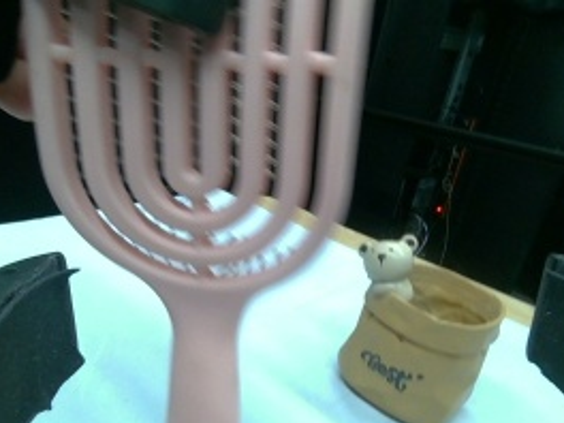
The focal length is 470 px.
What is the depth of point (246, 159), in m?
0.085
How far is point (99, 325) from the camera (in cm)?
32.9
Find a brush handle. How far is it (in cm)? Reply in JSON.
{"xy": [204, 327], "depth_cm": 10.1}
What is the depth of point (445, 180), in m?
1.918
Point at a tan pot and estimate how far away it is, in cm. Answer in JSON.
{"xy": [411, 355], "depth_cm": 25.7}
